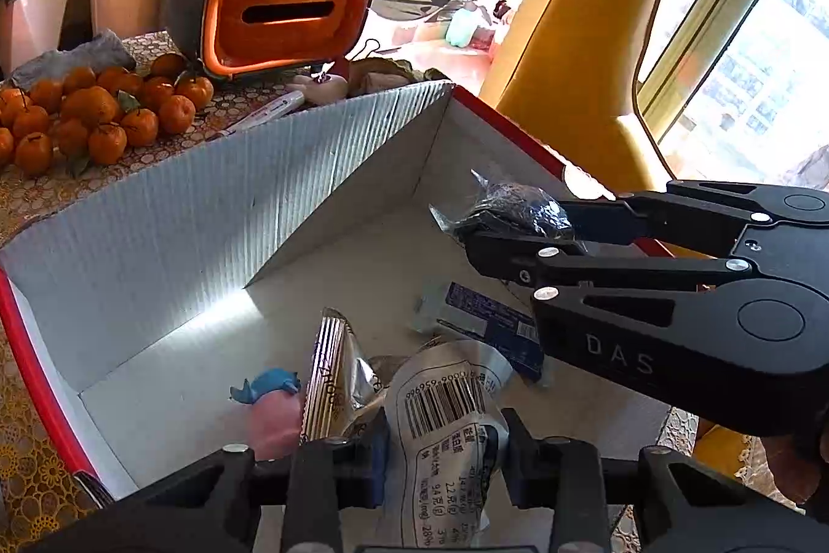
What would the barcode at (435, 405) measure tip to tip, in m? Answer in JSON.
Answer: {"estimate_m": 0.023}
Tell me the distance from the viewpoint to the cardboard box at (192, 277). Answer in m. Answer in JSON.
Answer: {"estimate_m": 0.212}
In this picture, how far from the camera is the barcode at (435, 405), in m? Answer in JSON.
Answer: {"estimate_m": 0.126}
